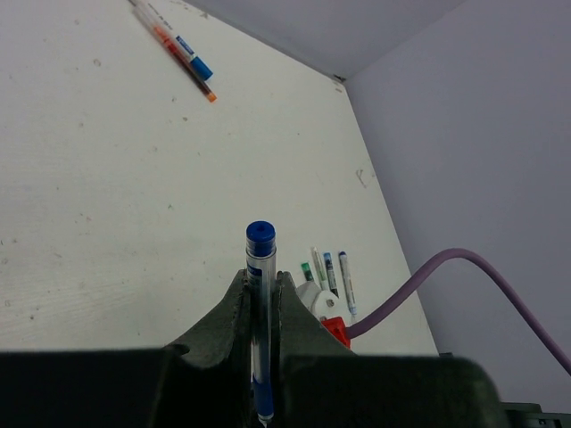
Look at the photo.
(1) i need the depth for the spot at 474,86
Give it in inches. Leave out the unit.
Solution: 29.5
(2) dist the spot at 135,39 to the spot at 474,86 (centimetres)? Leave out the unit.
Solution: 67.8
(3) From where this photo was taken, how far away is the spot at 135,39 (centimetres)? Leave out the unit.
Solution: 41.1
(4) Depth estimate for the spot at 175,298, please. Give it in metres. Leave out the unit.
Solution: 0.339
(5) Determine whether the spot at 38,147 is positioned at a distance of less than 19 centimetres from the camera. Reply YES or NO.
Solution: NO.
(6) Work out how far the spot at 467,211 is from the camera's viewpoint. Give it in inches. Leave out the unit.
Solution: 30.0
